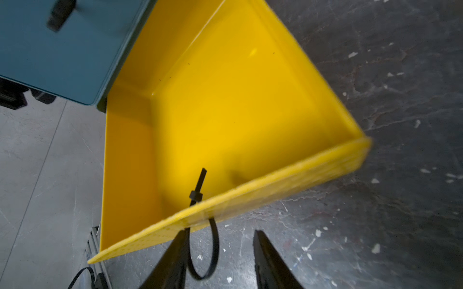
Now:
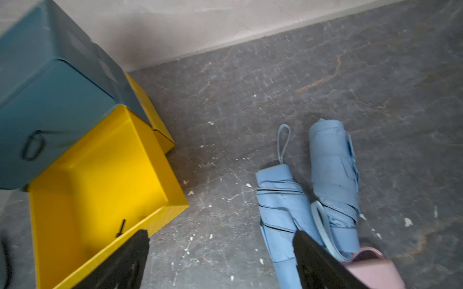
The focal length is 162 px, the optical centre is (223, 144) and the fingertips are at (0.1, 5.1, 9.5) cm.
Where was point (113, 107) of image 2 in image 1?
out of view
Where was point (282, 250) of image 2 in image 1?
out of view
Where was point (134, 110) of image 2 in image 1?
out of view
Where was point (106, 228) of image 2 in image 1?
[183, 178]
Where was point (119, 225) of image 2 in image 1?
[198, 177]
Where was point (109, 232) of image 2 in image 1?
[185, 184]
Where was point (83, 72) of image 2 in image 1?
out of view
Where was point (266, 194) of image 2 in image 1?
out of view
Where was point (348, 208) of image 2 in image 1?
out of view
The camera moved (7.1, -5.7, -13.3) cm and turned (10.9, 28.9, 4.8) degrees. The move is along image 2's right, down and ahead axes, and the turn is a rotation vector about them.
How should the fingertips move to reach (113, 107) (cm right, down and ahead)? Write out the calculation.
Match in image 1: out of view, so can't triangulate
Depth by eye ≈ 22.7 cm
Right of the camera ≈ -15.3 cm
Down from the camera ≈ -4.9 cm
From the fingertips = (right, down, depth) - fingertips = (-15.3, -4.9, 22.7) - (0.1, 5.1, 9.5) = (-15.4, -10.0, 13.2) cm
Between the fingers? no
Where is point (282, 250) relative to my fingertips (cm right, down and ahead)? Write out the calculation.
Match in image 1: out of view, so can't triangulate
Depth by eye ≈ 21.1 cm
Right of the camera ≈ 7.7 cm
Down from the camera ≈ 12.8 cm
From the fingertips = (right, down, depth) - fingertips = (7.7, 12.8, 21.1) - (0.1, 5.1, 9.5) = (7.6, 7.7, 11.6) cm
Between the fingers? no
